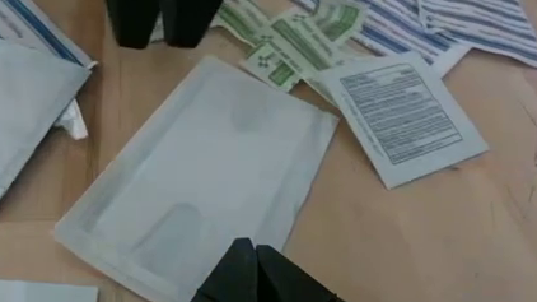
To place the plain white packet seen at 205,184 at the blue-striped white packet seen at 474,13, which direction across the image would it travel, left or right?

Right.

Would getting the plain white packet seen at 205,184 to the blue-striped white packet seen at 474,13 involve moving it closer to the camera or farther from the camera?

Farther.

